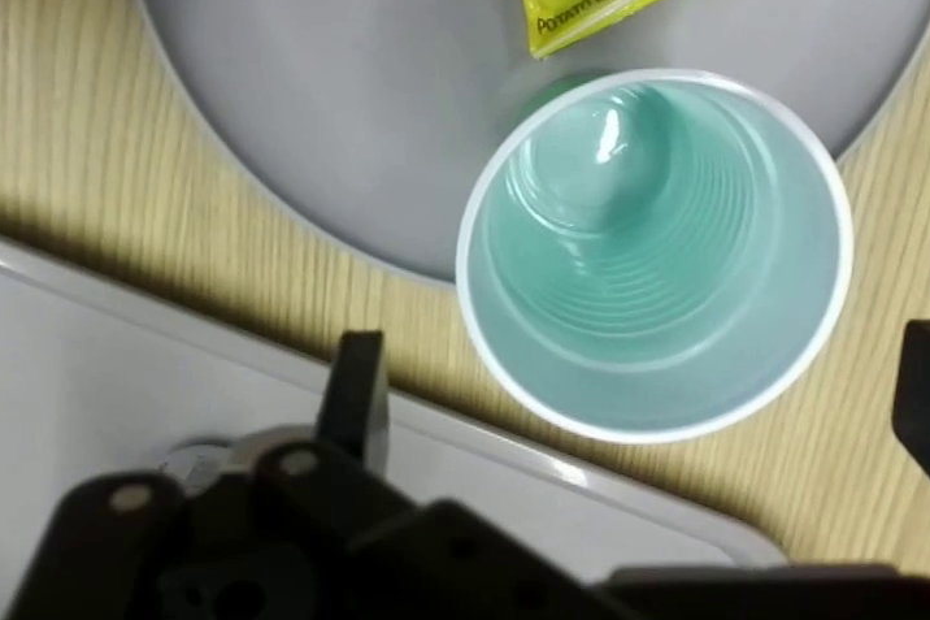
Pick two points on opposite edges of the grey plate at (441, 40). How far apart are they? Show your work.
Real size ≈ 25.0 cm
Endpoints: (159, 40), (921, 40)
Apparent size = 921 - 159 = 762 px
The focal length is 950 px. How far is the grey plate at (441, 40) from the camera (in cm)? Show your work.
Distance from the camera = focal length × real size / apparent size = 950 × 25.0 / 762 = 31.2 cm
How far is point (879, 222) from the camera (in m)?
0.343
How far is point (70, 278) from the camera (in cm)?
33.0
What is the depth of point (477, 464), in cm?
37.3
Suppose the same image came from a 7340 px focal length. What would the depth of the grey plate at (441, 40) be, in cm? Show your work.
Distance from the camera = focal length × real size / apparent size = 7340 × 25.0 / 762 = 240.8 cm
